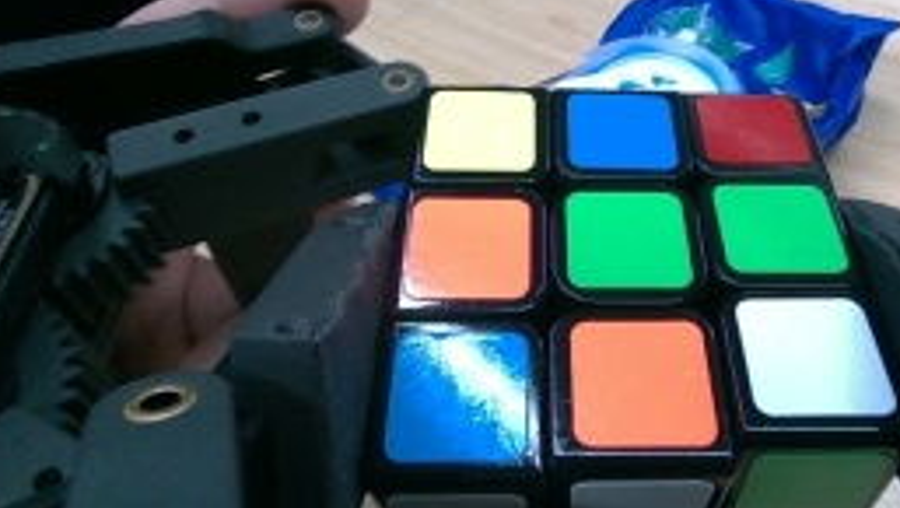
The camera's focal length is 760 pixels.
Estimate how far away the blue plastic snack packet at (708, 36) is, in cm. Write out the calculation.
Real size: about 11.3 cm
Endpoints: (616, 15), (866, 72)
Apparent size = sqrt((866 - 616)^2 + (72 - 15)^2) = 256 px
Distance from the camera = focal length * real size / apparent size = 760 * 11.3 / 256 = 33.5 cm
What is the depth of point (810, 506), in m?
0.081
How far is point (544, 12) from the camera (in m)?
0.430
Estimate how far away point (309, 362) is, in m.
0.064
